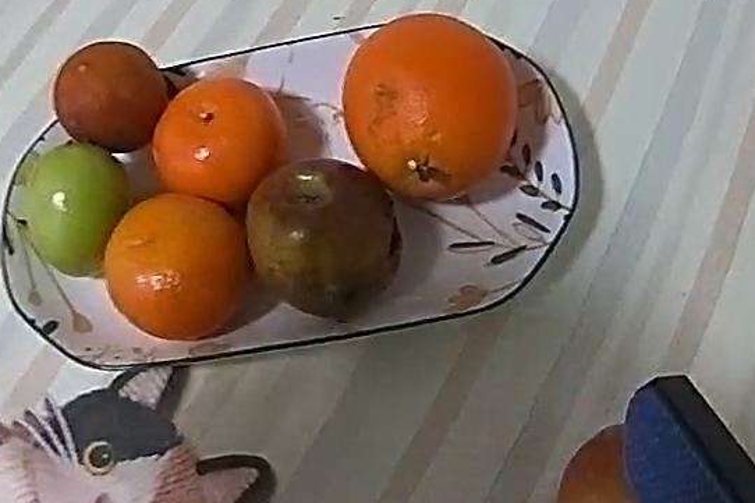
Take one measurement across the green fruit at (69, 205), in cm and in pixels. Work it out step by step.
Physical span ≈ 5.8 cm
Opposite edges: (44, 259), (98, 147)
Apparent span = √((98 − 44)² + (259 − 147)²) = 124 px
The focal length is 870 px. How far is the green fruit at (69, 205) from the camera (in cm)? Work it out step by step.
Depth = focal length × physical span ÷ apparent span = 870 × 5.8 ÷ 124 = 40.7 cm
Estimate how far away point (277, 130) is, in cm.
39.6
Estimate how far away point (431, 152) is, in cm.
34.7
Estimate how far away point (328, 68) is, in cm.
43.7
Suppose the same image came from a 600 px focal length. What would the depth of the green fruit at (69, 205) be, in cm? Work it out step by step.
Depth = focal length × physical span ÷ apparent span = 600 × 5.8 ÷ 124 = 28.1 cm
